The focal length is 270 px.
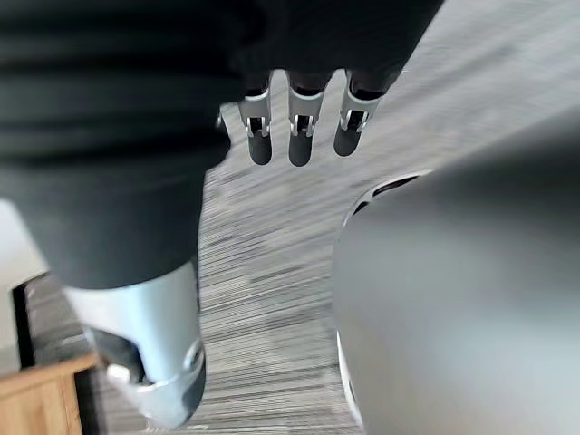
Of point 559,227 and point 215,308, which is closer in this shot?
point 559,227

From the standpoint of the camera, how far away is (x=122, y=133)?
0.044m

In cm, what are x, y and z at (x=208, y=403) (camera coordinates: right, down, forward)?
(-17.8, 42.4, 66.1)

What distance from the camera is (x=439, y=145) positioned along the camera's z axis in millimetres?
471

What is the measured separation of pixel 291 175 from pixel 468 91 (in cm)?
34.1

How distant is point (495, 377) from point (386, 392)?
0.092 meters

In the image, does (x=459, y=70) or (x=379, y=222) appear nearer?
(x=379, y=222)

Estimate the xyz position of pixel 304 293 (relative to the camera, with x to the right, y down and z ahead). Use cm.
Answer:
(4.4, 13.5, 56.7)

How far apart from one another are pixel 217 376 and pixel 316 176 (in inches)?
20.47

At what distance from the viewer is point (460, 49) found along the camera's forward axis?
46.1 cm

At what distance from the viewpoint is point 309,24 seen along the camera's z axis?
0.058m

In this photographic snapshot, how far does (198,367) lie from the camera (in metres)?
0.086

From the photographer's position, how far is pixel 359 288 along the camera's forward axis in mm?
138

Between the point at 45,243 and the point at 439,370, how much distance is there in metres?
0.151

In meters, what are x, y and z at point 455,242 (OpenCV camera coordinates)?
(0.083, 0.007, 0.131)

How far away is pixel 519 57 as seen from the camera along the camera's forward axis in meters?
0.424

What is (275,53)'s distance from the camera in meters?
0.062

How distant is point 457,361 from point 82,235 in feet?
0.482

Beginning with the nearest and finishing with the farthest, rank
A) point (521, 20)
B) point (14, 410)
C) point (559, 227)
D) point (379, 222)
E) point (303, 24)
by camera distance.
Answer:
1. point (303, 24)
2. point (559, 227)
3. point (379, 222)
4. point (521, 20)
5. point (14, 410)

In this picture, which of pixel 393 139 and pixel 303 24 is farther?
pixel 393 139

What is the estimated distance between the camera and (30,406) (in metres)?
0.664

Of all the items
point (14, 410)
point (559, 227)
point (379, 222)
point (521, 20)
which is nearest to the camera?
point (559, 227)

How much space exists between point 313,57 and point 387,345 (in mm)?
135
